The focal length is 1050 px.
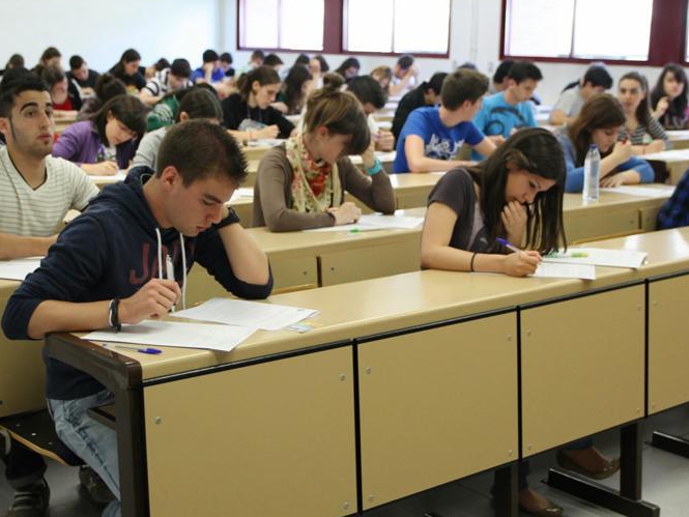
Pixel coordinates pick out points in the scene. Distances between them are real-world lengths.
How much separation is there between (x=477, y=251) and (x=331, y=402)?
99cm

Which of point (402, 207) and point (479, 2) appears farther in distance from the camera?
point (479, 2)

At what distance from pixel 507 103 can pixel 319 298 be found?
13.7ft

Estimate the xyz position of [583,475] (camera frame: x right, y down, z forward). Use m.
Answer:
(0.74, 0.68, 3.35)

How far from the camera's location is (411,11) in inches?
566

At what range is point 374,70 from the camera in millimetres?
12187

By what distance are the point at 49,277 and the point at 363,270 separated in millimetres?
1527

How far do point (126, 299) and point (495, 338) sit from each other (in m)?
0.96

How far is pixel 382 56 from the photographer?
48.3 feet

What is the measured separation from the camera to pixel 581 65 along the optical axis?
493 inches

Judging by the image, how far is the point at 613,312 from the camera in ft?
9.66

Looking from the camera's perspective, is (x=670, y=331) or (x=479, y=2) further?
(x=479, y=2)

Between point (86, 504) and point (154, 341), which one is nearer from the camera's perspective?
point (154, 341)

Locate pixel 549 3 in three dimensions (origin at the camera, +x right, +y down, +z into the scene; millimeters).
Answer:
(2426, -3028, 12836)

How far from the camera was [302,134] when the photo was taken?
370 cm

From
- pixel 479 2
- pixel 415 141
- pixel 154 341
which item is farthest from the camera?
pixel 479 2

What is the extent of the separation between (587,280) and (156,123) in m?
2.73

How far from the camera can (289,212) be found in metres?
3.61

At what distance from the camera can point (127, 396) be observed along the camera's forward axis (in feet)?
6.43

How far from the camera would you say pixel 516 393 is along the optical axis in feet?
8.87

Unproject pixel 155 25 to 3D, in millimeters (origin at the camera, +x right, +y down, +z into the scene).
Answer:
(-2923, -3613, 16248)

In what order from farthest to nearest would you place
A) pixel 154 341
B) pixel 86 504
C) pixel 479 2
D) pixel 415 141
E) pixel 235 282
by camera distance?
pixel 479 2, pixel 415 141, pixel 86 504, pixel 235 282, pixel 154 341

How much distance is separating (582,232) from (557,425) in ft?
5.27
